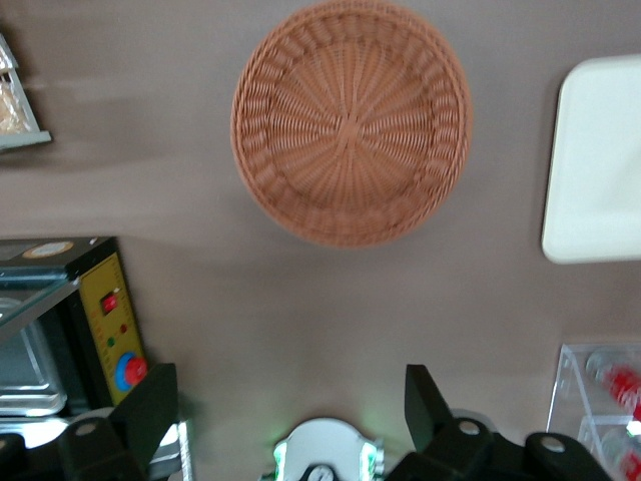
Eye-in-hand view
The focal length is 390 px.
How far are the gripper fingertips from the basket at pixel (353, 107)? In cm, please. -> 41.4 cm
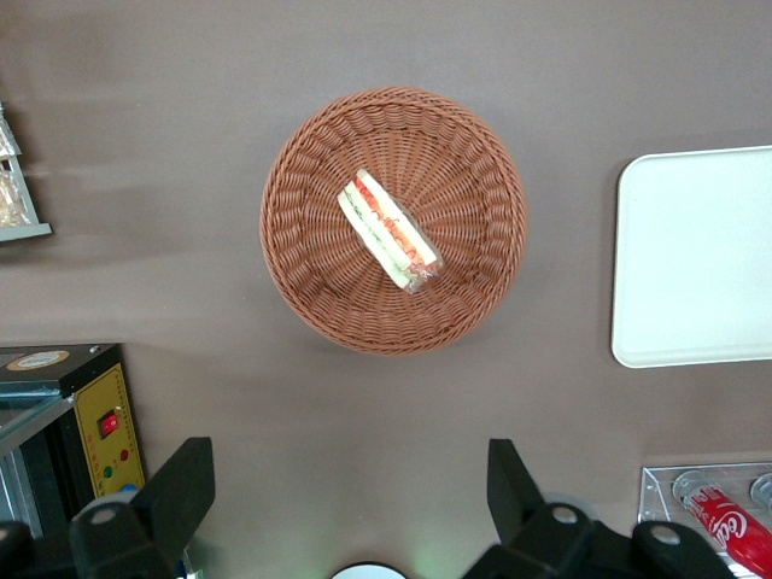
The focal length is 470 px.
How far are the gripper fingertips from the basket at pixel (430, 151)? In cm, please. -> 43.4 cm
